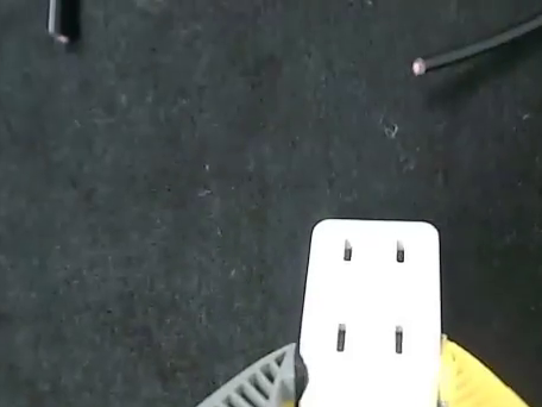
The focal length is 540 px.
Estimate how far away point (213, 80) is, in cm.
20.9
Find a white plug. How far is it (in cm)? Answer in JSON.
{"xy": [372, 314], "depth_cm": 13.3}
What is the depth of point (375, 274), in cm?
13.9
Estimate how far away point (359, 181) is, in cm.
21.0
